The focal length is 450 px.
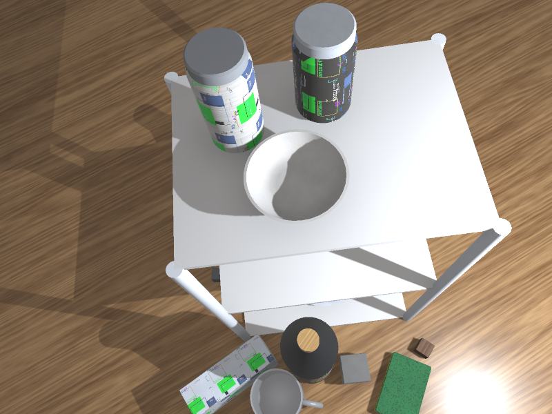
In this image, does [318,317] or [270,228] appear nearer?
[270,228]

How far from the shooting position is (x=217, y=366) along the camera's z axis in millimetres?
803

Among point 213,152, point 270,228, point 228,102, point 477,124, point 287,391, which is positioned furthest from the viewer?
point 477,124

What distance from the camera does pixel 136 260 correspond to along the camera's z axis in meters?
1.00

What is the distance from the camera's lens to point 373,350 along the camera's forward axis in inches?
34.97

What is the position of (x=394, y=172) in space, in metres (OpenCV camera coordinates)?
(0.125, -0.036, 0.475)

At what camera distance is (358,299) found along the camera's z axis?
92.4 cm

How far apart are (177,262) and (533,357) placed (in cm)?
75.4

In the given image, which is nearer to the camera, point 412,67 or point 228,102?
point 228,102

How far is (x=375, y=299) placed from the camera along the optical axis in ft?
3.02

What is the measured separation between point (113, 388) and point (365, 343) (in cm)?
51.2

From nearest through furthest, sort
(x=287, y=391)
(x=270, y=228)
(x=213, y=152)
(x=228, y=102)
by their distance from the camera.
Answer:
(x=228, y=102) < (x=270, y=228) < (x=213, y=152) < (x=287, y=391)

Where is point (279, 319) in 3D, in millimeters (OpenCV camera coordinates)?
(8, 230, 921)

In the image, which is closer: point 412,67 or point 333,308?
point 412,67

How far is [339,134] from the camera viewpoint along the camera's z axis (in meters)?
0.50

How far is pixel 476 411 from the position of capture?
831 mm

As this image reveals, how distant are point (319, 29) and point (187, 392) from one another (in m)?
0.65

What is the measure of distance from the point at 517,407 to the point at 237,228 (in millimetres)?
699

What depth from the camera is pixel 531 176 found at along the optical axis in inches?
39.66

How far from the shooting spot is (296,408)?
2.803 ft

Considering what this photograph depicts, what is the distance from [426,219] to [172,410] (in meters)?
0.67

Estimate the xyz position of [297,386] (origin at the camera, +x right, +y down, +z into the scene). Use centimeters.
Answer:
(4.2, 34.7, 87.0)

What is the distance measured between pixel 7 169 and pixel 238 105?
95.8 cm
